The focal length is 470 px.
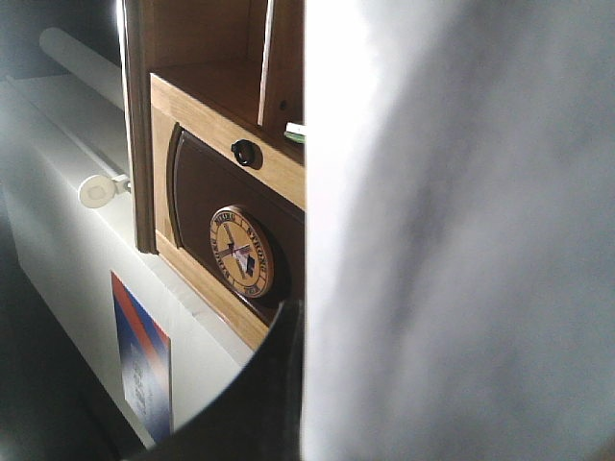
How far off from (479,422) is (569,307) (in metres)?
0.023

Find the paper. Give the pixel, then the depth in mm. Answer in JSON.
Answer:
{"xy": [452, 241], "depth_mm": 64}

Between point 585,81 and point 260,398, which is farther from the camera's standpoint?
point 260,398

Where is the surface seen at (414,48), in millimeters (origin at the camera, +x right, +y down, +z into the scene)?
(13, -21, 59)

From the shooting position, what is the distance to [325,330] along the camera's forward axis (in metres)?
0.080

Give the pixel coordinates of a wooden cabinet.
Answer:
[222,173]

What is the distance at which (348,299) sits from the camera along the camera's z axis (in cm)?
7.5

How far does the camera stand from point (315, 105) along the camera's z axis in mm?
74

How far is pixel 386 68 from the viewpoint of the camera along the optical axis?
0.202ft

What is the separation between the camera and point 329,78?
70 millimetres

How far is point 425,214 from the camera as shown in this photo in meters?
0.064

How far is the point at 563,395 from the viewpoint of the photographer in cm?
6.7

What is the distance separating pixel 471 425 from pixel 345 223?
0.036 m

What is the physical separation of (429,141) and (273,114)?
536mm

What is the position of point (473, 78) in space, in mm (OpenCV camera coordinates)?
(19, -16, 57)

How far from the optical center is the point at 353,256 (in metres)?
0.072

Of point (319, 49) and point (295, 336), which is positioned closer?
point (319, 49)

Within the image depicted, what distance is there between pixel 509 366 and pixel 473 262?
0.056ft
